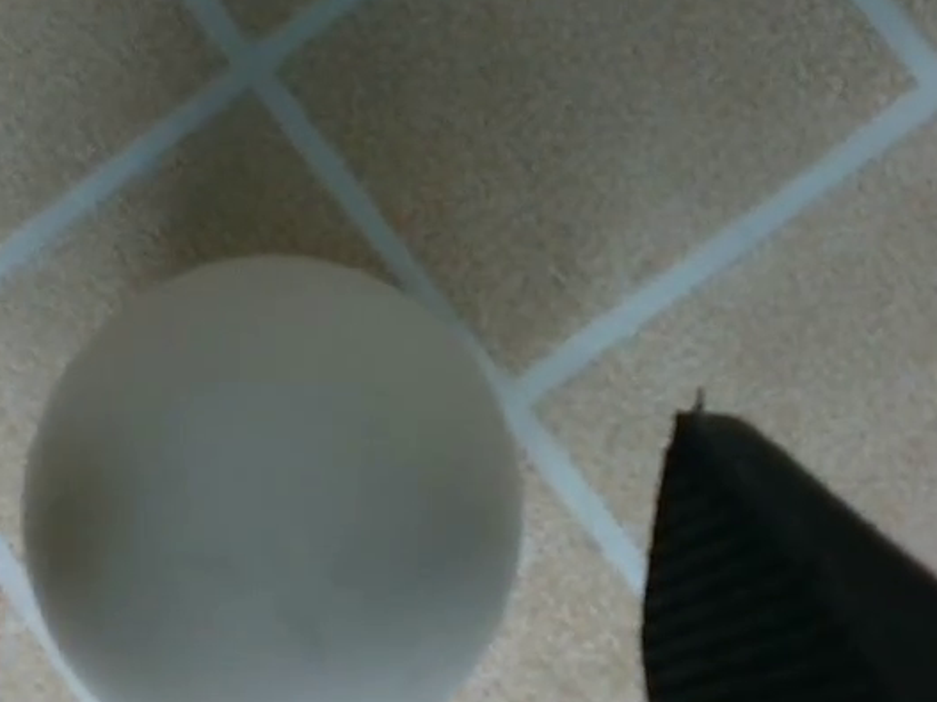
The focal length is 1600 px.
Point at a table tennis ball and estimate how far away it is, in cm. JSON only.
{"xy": [271, 482], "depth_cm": 11.1}
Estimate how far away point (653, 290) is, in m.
0.145
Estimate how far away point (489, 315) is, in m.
0.147
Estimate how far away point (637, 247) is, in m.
0.145
